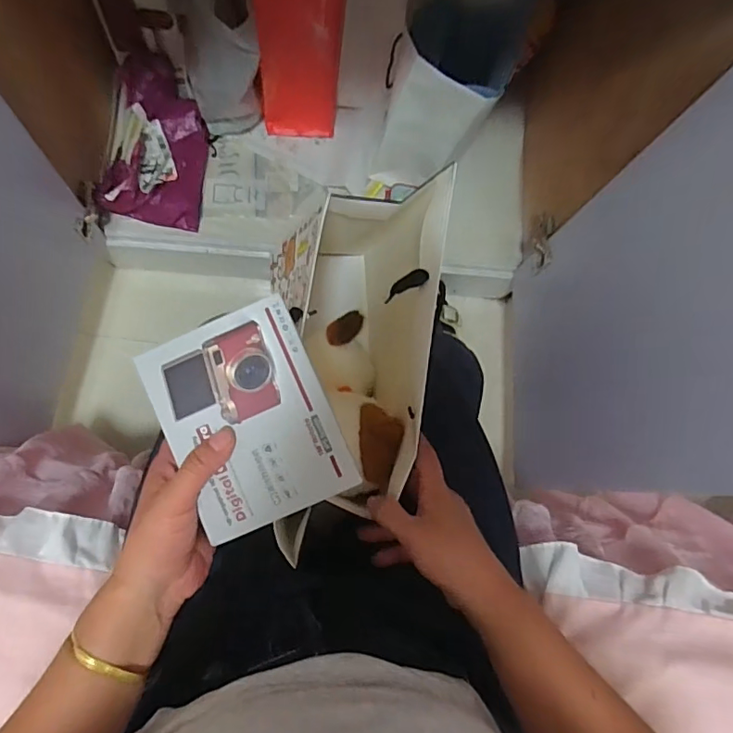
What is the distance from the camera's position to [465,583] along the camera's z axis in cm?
36.7

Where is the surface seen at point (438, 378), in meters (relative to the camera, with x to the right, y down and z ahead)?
(0.071, 0.015, 0.555)

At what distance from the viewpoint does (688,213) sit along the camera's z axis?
71.1 centimetres

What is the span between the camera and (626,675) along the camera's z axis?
49.2 cm

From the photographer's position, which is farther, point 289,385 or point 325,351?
point 325,351

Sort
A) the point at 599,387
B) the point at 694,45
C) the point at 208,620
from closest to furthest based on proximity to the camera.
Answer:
the point at 208,620, the point at 694,45, the point at 599,387

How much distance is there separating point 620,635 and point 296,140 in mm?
905

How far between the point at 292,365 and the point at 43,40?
64.9cm

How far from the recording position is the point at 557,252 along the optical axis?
2.813 ft

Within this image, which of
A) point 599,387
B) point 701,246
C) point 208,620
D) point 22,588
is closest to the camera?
point 208,620

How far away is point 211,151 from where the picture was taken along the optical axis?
3.160 feet

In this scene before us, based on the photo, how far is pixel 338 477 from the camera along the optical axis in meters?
0.34

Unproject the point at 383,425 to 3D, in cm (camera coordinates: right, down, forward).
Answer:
(1.2, 5.5, 47.2)

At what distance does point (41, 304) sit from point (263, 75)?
1.618 ft

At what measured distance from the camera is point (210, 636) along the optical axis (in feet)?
1.21

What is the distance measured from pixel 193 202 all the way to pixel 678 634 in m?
0.90

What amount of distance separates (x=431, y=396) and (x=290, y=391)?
9.15 inches

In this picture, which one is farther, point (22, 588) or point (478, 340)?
point (478, 340)

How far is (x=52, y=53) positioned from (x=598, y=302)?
831 mm

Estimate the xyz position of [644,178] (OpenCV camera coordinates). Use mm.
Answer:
(337, -228, 717)

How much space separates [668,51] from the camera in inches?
26.18

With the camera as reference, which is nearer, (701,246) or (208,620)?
(208,620)

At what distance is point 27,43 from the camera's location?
0.64 meters
